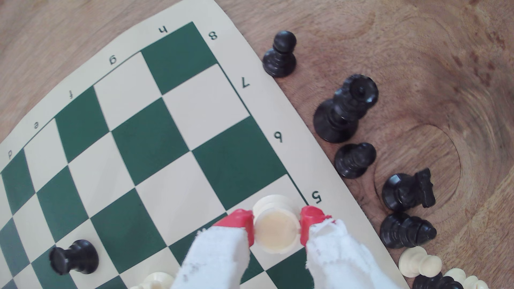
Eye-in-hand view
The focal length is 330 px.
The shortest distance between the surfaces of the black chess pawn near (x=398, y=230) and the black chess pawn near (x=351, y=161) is 1.1 in.
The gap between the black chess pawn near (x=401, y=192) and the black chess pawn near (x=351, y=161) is 0.6 in.
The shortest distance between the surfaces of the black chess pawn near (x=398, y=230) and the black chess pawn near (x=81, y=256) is 6.2 in.
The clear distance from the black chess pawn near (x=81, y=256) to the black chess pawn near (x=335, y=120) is 5.6 in.
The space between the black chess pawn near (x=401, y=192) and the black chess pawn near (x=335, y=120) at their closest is 1.2 in.
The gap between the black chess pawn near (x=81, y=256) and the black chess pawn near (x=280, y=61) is 5.5 in.
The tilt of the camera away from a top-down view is 12 deg.
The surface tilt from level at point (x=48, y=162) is 0 deg.
